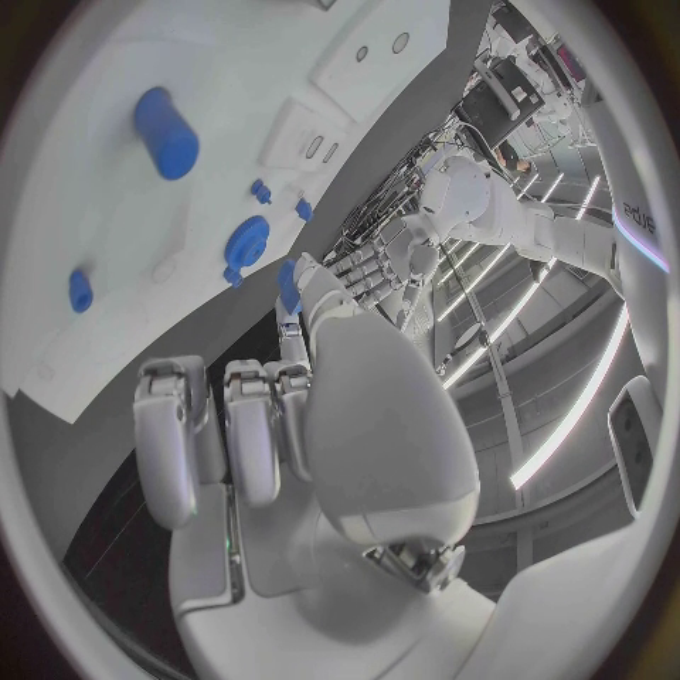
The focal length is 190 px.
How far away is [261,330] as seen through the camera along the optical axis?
942 millimetres

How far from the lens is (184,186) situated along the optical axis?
0.09m

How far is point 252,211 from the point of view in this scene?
17.8 centimetres

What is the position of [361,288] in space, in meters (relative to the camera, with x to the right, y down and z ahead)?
(0.047, -0.071, 0.320)

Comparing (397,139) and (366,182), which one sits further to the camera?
(366,182)

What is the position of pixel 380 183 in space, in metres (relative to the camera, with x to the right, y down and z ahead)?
(0.149, -0.409, 0.534)

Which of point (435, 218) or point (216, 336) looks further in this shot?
point (216, 336)

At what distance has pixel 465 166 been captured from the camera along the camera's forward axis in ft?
0.64

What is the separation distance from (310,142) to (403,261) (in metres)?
0.21

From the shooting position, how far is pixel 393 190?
0.59 meters

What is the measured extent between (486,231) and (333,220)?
0.36m

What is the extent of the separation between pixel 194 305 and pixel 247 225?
0.359ft

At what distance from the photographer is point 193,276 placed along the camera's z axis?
166 mm

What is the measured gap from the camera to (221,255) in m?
0.19

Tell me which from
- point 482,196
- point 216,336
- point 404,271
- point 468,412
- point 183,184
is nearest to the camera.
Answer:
point 183,184

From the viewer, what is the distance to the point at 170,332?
0.634ft

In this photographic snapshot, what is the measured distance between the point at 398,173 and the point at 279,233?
49.6 cm

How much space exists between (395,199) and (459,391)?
362.0 cm

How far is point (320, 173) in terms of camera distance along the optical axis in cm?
22.7

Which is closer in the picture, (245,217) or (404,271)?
(245,217)

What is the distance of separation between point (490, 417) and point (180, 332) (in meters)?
3.69

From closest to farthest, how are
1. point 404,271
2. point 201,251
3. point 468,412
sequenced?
1. point 201,251
2. point 404,271
3. point 468,412

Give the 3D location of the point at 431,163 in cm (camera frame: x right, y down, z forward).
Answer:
(43.0, -62.9, 64.8)
